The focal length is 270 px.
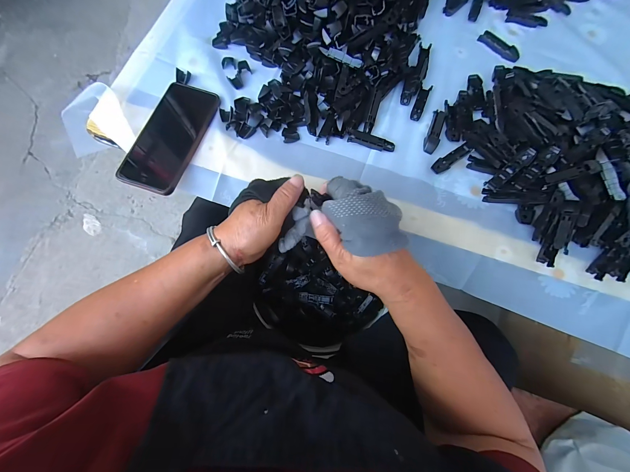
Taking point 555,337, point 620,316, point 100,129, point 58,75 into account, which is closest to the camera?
point 620,316

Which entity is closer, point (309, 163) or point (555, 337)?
point (309, 163)

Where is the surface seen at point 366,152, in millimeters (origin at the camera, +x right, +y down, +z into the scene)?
(71, -116, 383)

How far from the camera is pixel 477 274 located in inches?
13.88

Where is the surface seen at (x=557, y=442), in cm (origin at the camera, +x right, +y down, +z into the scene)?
(33.2, 28.3, 37.6)

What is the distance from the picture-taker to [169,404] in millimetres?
188

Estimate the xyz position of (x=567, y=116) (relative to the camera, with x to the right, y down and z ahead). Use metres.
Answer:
(0.332, -0.157, 0.361)

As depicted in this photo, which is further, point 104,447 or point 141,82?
point 141,82

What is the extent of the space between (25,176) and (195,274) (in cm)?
99.9

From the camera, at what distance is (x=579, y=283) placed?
33.7 cm

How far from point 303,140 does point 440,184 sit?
197mm

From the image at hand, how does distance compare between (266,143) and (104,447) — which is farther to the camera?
(266,143)

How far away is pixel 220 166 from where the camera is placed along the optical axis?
1.223 ft

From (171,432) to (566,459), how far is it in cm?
49.0

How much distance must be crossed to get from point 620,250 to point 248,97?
1.703 feet

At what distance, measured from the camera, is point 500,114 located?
37.4cm

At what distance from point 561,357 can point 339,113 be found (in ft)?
2.266

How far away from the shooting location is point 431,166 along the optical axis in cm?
37.0

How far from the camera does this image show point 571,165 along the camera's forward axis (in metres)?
0.334

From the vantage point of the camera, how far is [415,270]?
0.273 metres

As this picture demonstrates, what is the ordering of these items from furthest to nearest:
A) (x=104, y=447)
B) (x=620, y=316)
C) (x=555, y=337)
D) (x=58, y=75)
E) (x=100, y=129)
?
1. (x=58, y=75)
2. (x=555, y=337)
3. (x=100, y=129)
4. (x=620, y=316)
5. (x=104, y=447)

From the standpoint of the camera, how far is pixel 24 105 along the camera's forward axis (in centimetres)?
88.4

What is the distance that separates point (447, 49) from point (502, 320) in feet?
2.317
